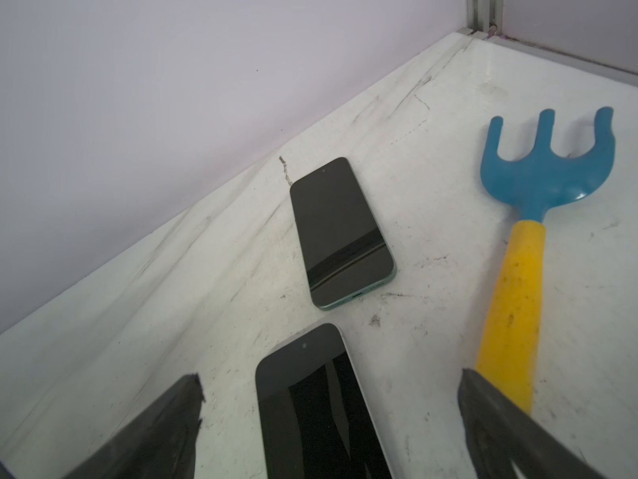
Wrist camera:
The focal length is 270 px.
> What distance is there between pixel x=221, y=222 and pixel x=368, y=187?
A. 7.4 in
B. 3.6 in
A
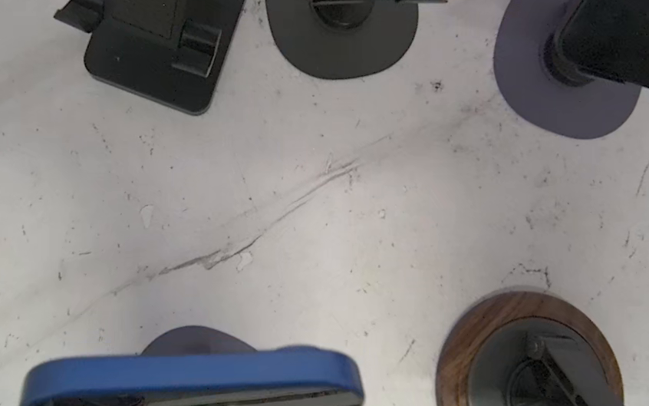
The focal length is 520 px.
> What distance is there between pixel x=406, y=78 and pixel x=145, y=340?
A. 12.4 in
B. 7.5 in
B
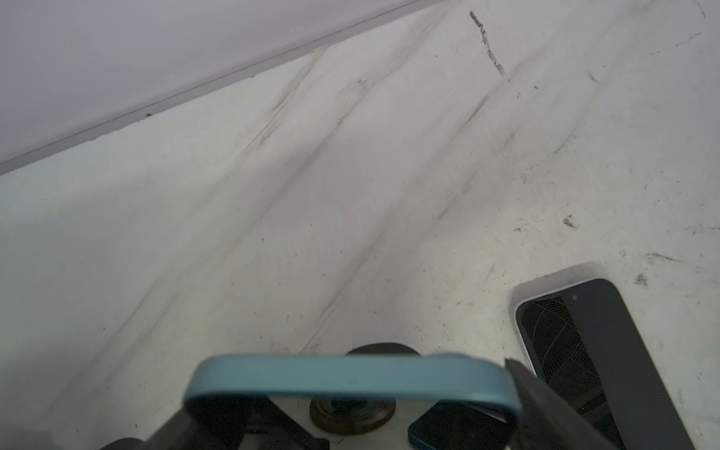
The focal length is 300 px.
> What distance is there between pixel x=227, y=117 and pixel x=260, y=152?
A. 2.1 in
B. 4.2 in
A
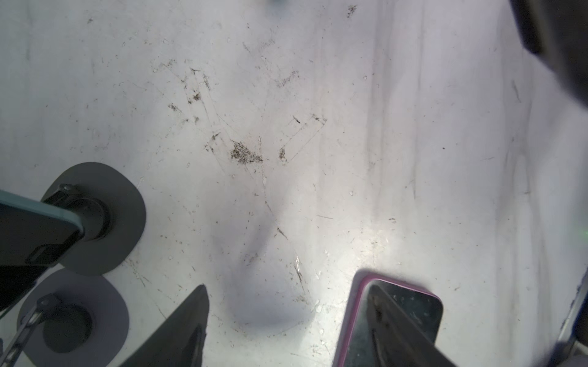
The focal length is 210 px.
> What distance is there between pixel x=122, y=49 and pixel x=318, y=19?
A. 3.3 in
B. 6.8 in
B
